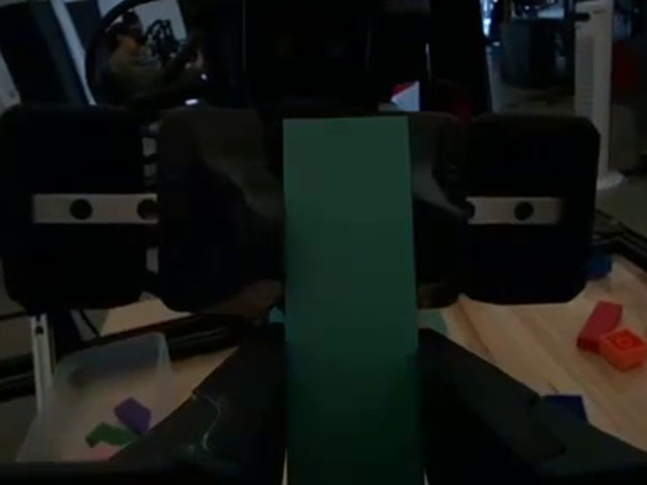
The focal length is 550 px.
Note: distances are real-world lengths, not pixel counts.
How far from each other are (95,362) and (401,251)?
2.064 feet

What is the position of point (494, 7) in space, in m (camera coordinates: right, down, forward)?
(1.285, -1.773, 4.204)

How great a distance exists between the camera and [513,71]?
4314mm

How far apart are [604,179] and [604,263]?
257.5 centimetres

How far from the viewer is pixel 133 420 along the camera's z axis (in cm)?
57.7

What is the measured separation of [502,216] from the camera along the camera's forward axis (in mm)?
181

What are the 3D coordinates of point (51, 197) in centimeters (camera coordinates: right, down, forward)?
(-8.2, -1.3, 16.1)

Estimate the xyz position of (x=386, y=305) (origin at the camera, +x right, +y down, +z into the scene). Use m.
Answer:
(0.011, 0.011, 0.096)

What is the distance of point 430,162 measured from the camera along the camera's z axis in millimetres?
147

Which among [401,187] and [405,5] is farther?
[405,5]

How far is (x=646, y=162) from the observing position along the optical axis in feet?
9.631

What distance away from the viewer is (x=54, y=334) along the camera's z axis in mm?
646

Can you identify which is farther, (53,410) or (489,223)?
(53,410)

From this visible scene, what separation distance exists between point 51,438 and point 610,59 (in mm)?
2958

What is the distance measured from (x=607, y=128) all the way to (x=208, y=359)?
9.264ft

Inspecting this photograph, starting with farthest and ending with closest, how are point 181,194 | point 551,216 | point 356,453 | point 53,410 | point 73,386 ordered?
point 73,386 → point 53,410 → point 551,216 → point 181,194 → point 356,453

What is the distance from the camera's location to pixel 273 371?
0.083 meters

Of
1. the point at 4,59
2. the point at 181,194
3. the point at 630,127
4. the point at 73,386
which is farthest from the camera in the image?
the point at 4,59

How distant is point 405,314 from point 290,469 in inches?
1.30

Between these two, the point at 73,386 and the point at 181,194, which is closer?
the point at 181,194

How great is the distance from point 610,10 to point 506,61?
1740 mm

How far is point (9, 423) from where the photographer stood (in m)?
0.636

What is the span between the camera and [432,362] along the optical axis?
3.51 inches
